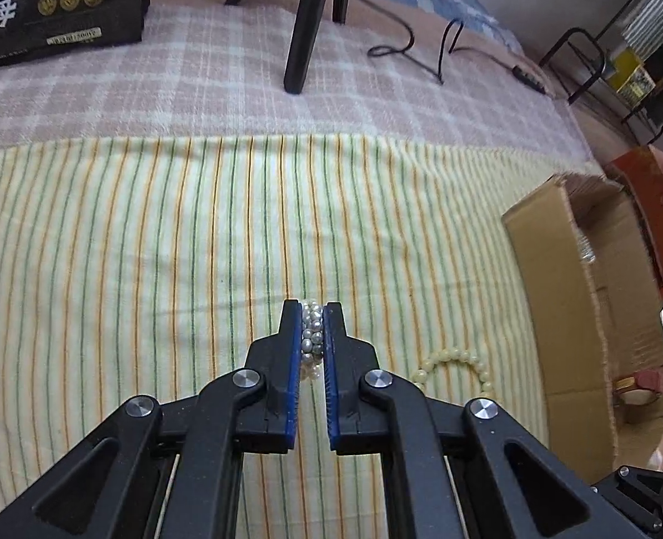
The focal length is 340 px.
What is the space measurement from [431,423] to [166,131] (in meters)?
0.20

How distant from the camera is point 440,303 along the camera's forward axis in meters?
0.20

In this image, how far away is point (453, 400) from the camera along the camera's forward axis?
18.5 centimetres

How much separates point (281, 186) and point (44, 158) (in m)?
0.15

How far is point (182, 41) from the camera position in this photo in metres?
0.20

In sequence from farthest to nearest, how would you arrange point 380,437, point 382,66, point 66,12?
1. point 382,66
2. point 66,12
3. point 380,437

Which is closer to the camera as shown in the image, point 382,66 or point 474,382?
point 474,382

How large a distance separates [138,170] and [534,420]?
0.31m

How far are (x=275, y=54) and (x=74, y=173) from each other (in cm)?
18.0

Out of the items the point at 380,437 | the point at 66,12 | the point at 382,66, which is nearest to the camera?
the point at 380,437

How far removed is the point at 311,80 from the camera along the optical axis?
0.23 meters

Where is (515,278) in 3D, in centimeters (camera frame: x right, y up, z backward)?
(14.0, -1.1, -23.4)

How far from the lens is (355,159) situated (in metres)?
0.21

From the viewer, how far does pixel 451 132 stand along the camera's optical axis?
10.67 inches

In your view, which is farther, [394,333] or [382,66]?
[382,66]

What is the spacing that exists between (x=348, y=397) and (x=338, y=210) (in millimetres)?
135

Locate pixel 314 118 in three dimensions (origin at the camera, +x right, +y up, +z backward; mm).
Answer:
(-11, 103, -218)

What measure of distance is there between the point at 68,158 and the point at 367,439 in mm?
201

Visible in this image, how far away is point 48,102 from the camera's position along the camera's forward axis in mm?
149

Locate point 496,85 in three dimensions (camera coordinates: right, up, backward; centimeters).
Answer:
(21.0, 21.9, -34.5)

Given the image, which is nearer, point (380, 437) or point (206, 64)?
point (380, 437)

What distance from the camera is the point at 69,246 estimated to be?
0.444 feet

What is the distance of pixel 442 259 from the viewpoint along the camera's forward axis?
0.21m
